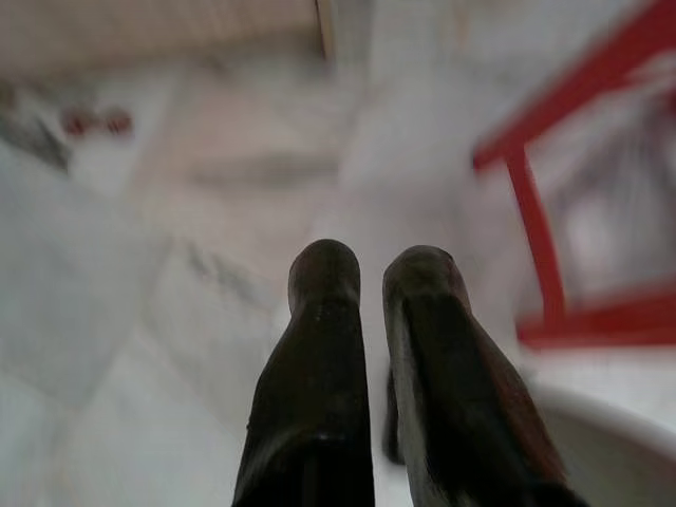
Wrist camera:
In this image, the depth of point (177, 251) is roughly 690 millimetres.
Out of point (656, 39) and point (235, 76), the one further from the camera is point (235, 76).
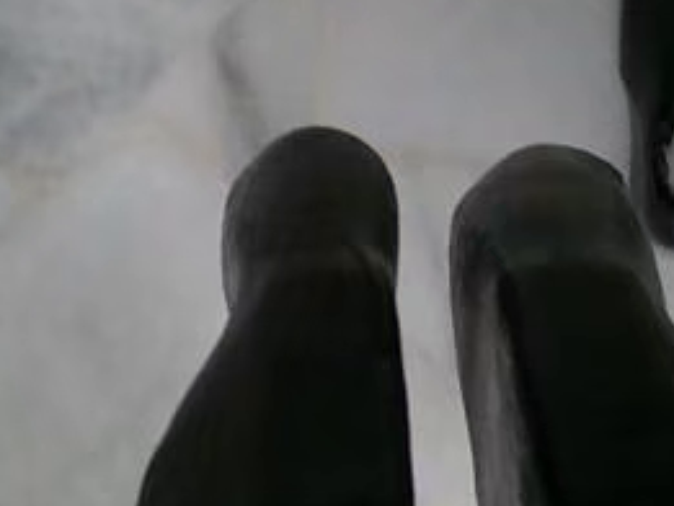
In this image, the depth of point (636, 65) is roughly 560 millimetres.
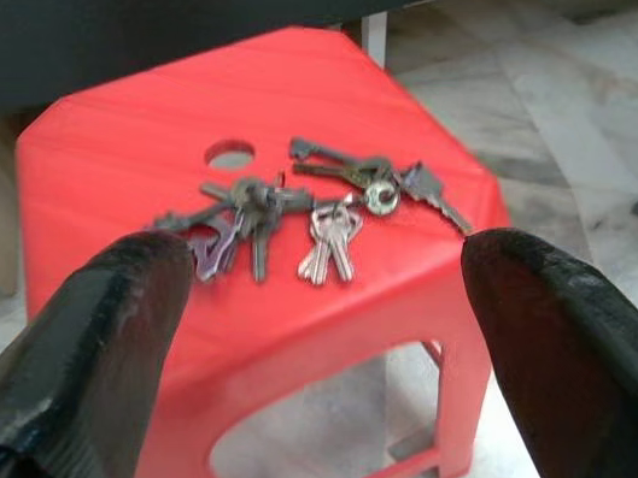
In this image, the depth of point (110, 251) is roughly 78 millimetres.
